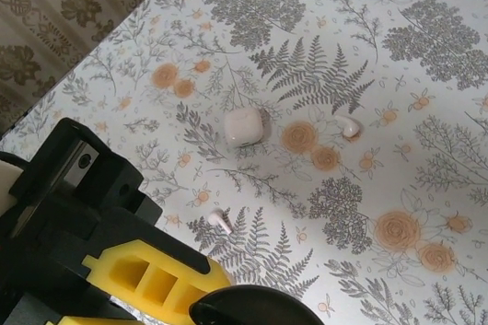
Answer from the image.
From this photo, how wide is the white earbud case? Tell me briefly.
I'd say 4.6 cm.
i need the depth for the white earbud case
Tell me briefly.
It's roughly 41.5 cm from the lens.
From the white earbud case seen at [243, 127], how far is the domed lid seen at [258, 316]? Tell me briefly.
Close to 34.3 cm.
